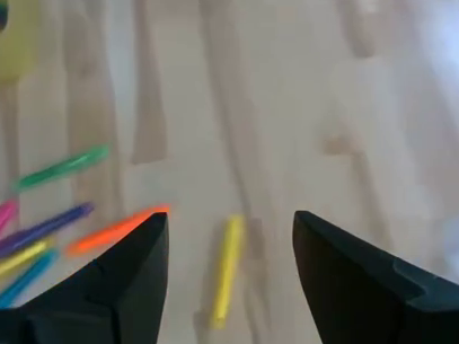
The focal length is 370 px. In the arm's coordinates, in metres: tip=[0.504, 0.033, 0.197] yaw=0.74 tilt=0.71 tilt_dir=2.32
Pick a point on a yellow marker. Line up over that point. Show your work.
Yellow marker: at (236, 223)
Going straight down, the gripper lands at: (217, 276)
Error right in the image ≈ 0.016 m
Error up in the image ≈ 0.042 m
Image right, in the arm's axes = (cos(yaw), sin(yaw)) = (cos(0.74), sin(0.74)) = (0.738, 0.674)
Image up, in the arm's axes = (-sin(yaw), cos(yaw)) = (-0.674, 0.738)
Move = error right × image right + error up × image up = 0.016 × (0.738, 0.674) + 0.042 × (-0.674, 0.738) = (-0.017, 0.042) m
Goal = tip + move = (0.504, 0.033) + (-0.017, 0.042) = (0.487, 0.075) m
Distance to move = √((-0.017)² + 0.042²) = 0.045 m
Lined up to begin with (within 0.02 m)? 0.045 ≥ 0.02, so no
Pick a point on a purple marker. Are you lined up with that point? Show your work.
Purple marker: at (23, 238)
Going straight down, the gripper lands at: (217, 276)
Error right in the image ≈ -0.157 m
Error up in the image ≈ 0.028 m
Image right, in the arm's axes = (cos(yaw), sin(yaw)) = (cos(0.74), sin(0.74)) = (0.738, 0.674)
Image up, in the arm's axes = (-sin(yaw), cos(yaw)) = (-0.674, 0.738)
Move = error right × image right + error up × image up = -0.157 × (0.738, 0.674) + 0.028 × (-0.674, 0.738) = (-0.135, -0.085) m
Goal = tip + move = (0.504, 0.033) + (-0.135, -0.085) = (0.369, -0.052) m
Distance to move = √((-0.135)² + (-0.085)²) = 0.160 m
Lined up (within 0.02 m)? 0.160 ≥ 0.02, so no
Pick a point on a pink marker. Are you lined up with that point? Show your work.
Pink marker: at (3, 214)
Going straight down, the gripper lands at: (217, 276)
Error right in the image ≈ -0.177 m
Error up in the image ≈ 0.048 m
Image right, in the arm's axes = (cos(yaw), sin(yaw)) = (cos(0.74), sin(0.74)) = (0.738, 0.674)
Image up, in the arm's axes = (-sin(yaw), cos(yaw)) = (-0.674, 0.738)
Move = error right × image right + error up × image up = -0.177 × (0.738, 0.674) + 0.048 × (-0.674, 0.738) = (-0.163, -0.084) m
Goal = tip + move = (0.504, 0.033) + (-0.163, -0.084) = (0.341, -0.051) m
Distance to move = √((-0.163)² + (-0.084)²) = 0.183 m
Lined up (within 0.02 m)? 0.183 ≥ 0.02, so no
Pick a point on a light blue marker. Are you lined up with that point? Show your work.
Light blue marker: at (14, 290)
Going straight down, the gripper lands at: (217, 276)
Error right in the image ≈ -0.159 m
Error up in the image ≈ -0.011 m
Image right, in the arm's axes = (cos(yaw), sin(yaw)) = (cos(0.74), sin(0.74)) = (0.738, 0.674)
Image up, in the arm's axes = (-sin(yaw), cos(yaw)) = (-0.674, 0.738)
Move = error right × image right + error up × image up = -0.159 × (0.738, 0.674) + (-0.011) × (-0.674, 0.738) = (-0.110, -0.115) m
Goal = tip + move = (0.504, 0.033) + (-0.110, -0.115) = (0.394, -0.082) m
Distance to move = √((-0.110)² + (-0.115)²) = 0.159 m
Lined up (within 0.02 m)? 0.159 ≥ 0.02, so no
